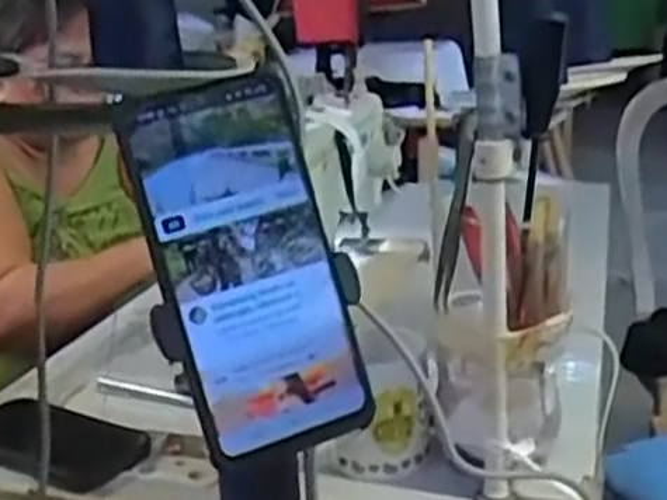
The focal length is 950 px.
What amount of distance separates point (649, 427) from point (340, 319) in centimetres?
126.8

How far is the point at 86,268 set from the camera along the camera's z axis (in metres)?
1.154

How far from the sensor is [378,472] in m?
0.715

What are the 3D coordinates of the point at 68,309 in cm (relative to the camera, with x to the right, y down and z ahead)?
(-31.4, 7.1, 112.3)

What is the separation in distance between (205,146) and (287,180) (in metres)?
0.040

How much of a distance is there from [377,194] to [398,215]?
0.211 feet

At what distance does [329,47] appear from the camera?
2.352m

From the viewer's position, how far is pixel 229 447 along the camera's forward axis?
0.417m

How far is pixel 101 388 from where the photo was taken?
91.7 centimetres

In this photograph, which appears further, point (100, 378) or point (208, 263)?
point (100, 378)

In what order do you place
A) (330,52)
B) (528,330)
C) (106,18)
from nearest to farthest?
(106,18), (528,330), (330,52)

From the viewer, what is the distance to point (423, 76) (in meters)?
2.395

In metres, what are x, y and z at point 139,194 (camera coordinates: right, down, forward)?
(-0.084, -0.024, 0.413)

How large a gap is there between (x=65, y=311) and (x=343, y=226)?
15.39 inches

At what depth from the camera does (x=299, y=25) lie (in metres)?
2.431

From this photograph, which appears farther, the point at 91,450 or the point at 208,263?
the point at 91,450

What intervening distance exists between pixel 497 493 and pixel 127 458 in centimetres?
31.4

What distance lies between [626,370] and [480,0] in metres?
1.106

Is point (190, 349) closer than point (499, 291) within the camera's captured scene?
Yes

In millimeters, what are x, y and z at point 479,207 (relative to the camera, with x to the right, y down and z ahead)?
(98, -29, 642)

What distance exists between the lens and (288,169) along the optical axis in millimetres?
431

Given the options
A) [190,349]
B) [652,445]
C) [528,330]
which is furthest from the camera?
[652,445]

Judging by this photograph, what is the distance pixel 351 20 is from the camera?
2290 millimetres
